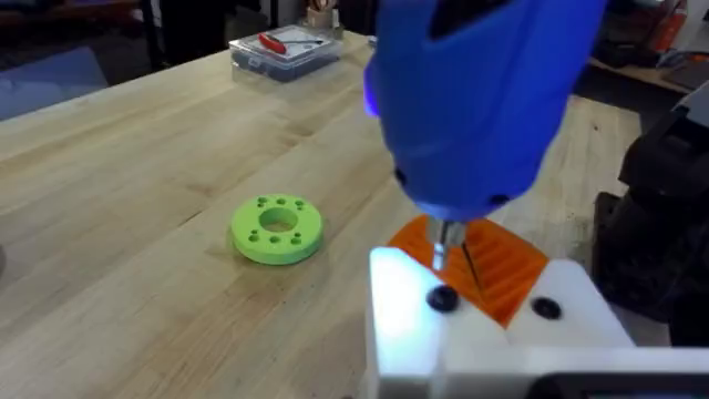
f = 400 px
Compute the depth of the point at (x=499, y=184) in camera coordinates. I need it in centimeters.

About 9.4 centimeters.

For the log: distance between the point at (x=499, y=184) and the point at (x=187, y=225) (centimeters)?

About 36.8 centimeters.

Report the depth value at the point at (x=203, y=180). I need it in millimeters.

About 466 millimeters.

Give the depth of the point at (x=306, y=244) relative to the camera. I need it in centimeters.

About 37.7 centimeters.

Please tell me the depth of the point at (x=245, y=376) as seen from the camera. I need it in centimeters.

About 29.0 centimeters.

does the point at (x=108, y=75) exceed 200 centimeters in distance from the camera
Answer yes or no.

Yes.

